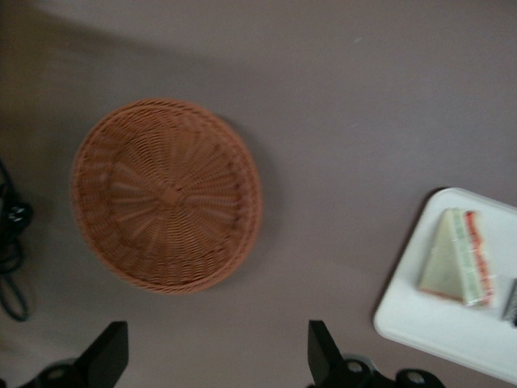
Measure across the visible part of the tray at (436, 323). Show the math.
Real size ≈ 26.8 cm
Opposite edges: (442, 358), (498, 202)
Size in the image = sqrt((498 - 442)^2 + (358 - 202)^2) = 166 px
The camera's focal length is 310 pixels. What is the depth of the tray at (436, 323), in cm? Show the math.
Distance from the camera = focal length * real size / size in the image = 310 * 26.8 / 166 = 50.0 cm
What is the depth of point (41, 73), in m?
0.503
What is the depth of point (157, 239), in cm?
51.1
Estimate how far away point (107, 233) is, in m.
0.497
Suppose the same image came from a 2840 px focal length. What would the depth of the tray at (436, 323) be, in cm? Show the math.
Distance from the camera = focal length * real size / size in the image = 2840 * 26.8 / 166 = 458.5 cm
